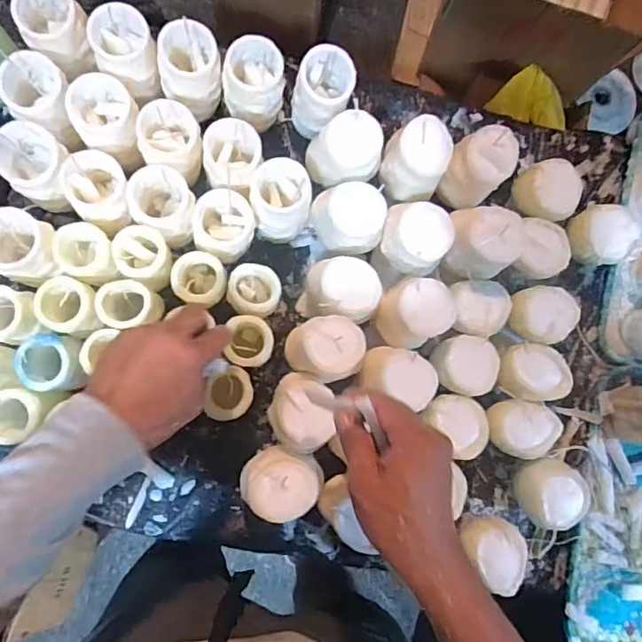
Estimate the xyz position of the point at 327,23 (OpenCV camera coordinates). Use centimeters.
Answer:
(1.8, -81.8, 137.9)

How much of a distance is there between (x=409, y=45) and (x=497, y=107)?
28.3cm

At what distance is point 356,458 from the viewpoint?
0.376 meters

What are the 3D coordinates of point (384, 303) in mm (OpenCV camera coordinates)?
(72, -20, 570)

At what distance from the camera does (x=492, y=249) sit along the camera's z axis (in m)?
0.538

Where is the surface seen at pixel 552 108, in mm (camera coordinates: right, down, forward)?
(477, -437, 1032)

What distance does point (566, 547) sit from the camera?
1.980 feet

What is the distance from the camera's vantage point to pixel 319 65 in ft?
1.740

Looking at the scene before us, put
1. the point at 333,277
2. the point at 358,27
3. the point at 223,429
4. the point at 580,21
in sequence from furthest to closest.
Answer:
1. the point at 358,27
2. the point at 580,21
3. the point at 223,429
4. the point at 333,277

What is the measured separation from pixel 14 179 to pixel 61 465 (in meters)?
0.303

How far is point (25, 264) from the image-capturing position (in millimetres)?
480

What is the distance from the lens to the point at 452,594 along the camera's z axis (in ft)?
1.107

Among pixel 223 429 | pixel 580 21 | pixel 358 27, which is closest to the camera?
pixel 223 429

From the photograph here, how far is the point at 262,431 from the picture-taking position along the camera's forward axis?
1.931 ft

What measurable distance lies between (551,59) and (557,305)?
0.678 m

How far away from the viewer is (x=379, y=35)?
1.329 metres

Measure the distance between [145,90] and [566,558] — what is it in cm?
72.3

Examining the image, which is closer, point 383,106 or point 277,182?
point 277,182

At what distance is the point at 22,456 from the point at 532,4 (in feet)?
3.586

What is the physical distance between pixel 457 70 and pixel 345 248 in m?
0.733

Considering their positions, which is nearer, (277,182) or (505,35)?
(277,182)

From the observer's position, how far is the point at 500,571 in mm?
527

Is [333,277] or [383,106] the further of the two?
[383,106]
